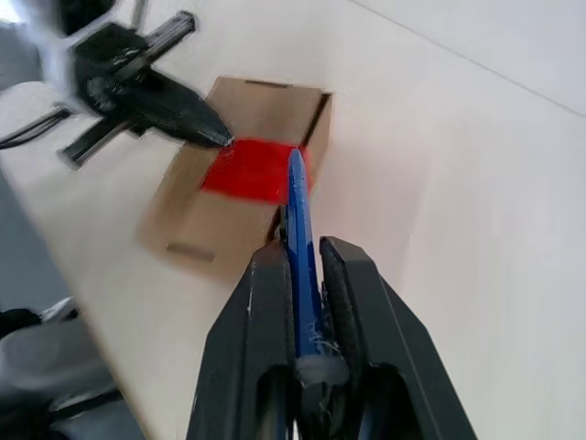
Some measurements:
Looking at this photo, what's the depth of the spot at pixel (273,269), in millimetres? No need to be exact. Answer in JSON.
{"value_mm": 74}
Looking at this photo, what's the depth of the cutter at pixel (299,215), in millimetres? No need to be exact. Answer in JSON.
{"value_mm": 95}
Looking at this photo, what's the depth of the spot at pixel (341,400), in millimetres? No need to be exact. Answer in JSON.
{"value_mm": 61}
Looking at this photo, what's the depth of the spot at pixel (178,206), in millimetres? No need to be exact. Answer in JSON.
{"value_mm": 218}
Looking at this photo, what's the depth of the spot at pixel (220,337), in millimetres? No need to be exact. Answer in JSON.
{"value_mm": 63}
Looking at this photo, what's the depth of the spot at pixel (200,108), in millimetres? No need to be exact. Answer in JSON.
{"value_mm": 197}
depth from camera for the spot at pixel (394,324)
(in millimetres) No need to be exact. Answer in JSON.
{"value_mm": 65}
